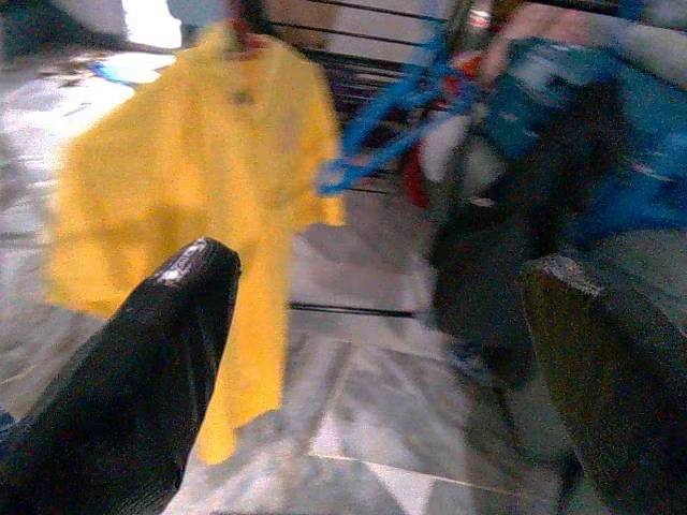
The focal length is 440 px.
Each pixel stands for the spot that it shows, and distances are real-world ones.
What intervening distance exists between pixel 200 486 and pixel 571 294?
86.3cm

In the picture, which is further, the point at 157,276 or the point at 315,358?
the point at 315,358

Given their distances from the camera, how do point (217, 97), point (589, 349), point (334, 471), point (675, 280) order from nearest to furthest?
point (589, 349), point (217, 97), point (675, 280), point (334, 471)

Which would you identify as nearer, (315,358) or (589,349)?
(589,349)

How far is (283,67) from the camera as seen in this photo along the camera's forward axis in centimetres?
47.7

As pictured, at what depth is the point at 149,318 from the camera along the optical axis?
66 millimetres

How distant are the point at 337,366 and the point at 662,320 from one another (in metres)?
0.975

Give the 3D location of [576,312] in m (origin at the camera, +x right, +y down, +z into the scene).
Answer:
(0.043, 0.011, 0.080)

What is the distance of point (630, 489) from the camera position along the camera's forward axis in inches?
2.68

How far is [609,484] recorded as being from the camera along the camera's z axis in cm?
7.2

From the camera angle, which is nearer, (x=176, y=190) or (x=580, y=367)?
(x=580, y=367)

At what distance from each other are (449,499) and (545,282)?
877 mm

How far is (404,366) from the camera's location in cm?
103.4

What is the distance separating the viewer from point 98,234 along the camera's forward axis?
1.221ft

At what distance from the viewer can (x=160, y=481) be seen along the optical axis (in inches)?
2.66

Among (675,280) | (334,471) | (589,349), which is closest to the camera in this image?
(589,349)

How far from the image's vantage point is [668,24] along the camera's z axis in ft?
2.655

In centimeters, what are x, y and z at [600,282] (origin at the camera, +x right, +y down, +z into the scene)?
(4.8, 0.6, 8.0)

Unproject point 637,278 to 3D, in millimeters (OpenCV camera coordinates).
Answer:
(415, 39, 608)

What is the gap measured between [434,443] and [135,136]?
0.809 metres

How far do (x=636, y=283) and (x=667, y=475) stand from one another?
655 mm

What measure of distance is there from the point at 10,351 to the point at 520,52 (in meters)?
1.313

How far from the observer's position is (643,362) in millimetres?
64
